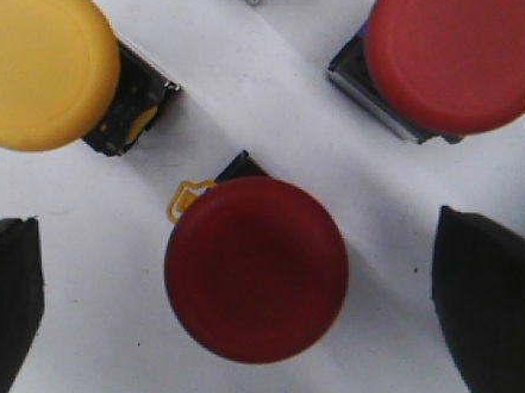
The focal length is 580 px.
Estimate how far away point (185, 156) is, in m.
0.20
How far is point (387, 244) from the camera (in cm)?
19.2
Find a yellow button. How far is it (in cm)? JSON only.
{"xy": [33, 50], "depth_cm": 12.5}
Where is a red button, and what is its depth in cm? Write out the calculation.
Position in the image: (255, 264)
Endpoints: (256, 178), (256, 362)
Span in the image = 362 - 178 = 184 px
True span ≈ 3.8 cm
Distance from the camera = focal length * true span / span in the image = 580 * 3.8 / 184 = 12.0 cm
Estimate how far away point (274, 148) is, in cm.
19.6
